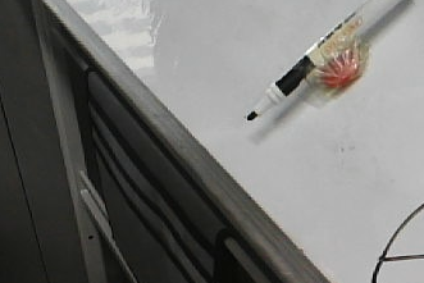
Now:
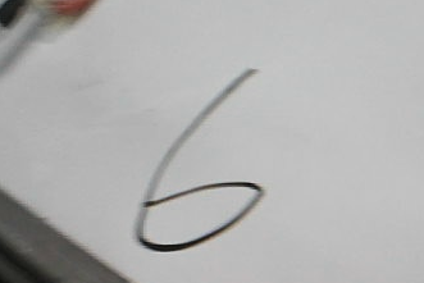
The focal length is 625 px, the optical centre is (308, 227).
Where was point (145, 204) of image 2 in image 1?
[381, 258]
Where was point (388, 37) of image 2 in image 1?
out of view
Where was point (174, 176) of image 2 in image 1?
[408, 240]
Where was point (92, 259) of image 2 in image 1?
out of view
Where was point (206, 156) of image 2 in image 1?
out of view
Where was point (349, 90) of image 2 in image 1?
out of view
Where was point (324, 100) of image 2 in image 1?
out of view
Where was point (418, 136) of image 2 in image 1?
out of view
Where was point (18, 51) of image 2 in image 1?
[293, 111]
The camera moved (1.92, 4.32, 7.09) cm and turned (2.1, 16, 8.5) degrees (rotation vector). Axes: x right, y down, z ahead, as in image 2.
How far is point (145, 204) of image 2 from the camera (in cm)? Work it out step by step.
In image 1: (381, 258)
Lens distortion: small
With the camera's turn undone = (381, 258) rotated by (-2.1, -16, -8.5) degrees = (211, 283)
Shift in y = 283 - 204 = 79 px
Pixels from centre = 283 - 227 = 56 px
Depth = (focal length × move down - pixels from centre × move ahead) / shift = (625 × 4.32 - 56 × 7.09) / 79 = (2700 - 397.04) / 79 = 2302.96 / 79 = 29.2 cm
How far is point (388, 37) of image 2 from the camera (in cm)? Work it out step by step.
In image 1: out of view, so can't triangulate
Depth ≈ 27.2 cm
